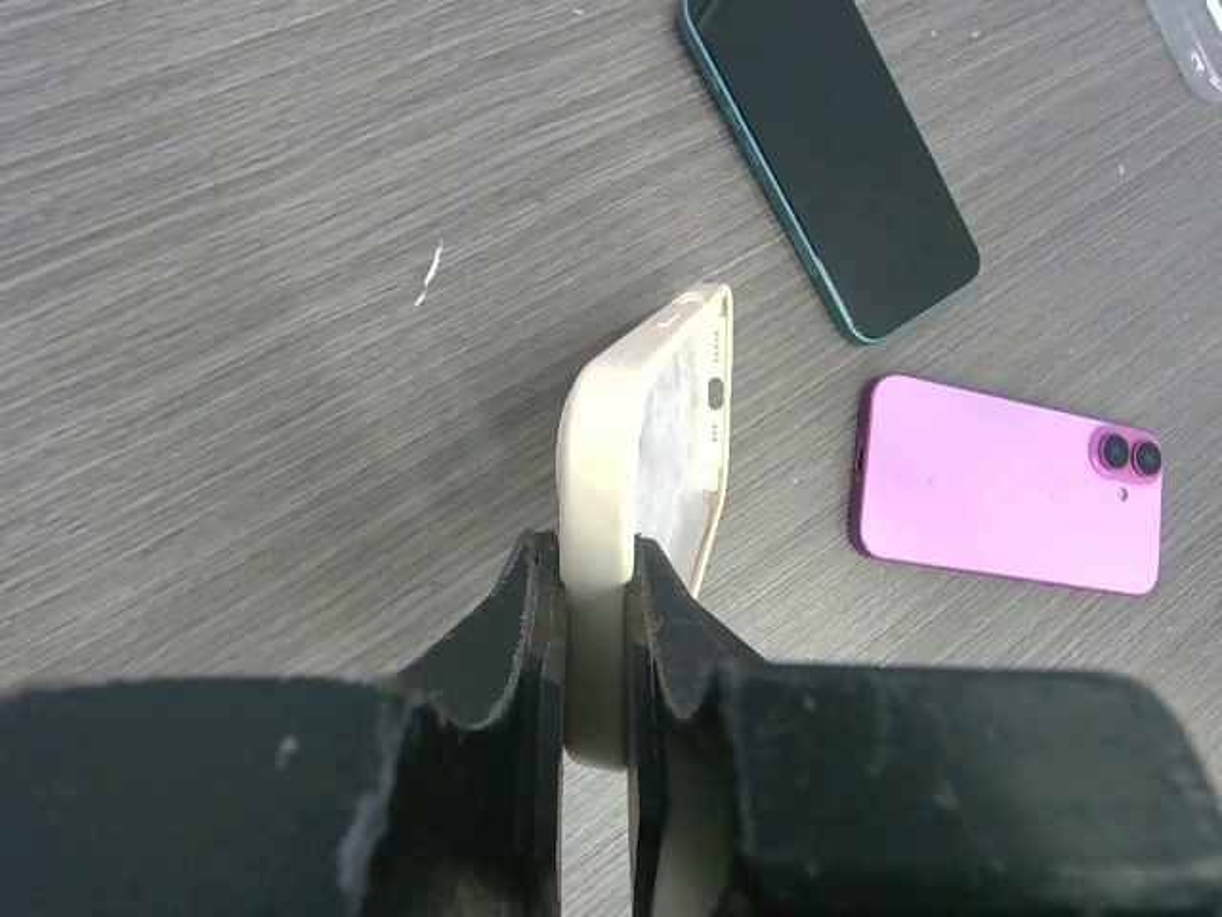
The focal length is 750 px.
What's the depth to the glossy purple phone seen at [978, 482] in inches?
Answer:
~11.4 inches
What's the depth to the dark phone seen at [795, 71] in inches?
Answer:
~11.0 inches
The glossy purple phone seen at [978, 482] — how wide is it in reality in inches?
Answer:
~2.7 inches
